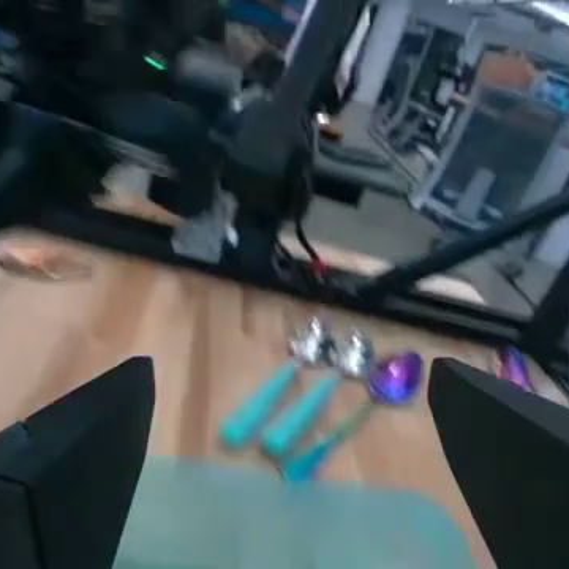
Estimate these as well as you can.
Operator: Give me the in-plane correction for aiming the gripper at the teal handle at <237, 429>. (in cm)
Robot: Left 1.8 centimeters and down 15.7 centimeters.
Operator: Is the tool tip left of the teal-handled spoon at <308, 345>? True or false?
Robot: True.
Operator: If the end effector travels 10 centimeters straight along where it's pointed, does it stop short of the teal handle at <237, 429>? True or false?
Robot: True.
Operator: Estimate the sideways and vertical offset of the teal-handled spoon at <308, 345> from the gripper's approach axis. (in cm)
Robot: Right 4.5 centimeters and down 15.4 centimeters.
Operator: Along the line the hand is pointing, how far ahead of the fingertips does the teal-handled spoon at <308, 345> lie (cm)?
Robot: Roughly 32.8 centimeters.
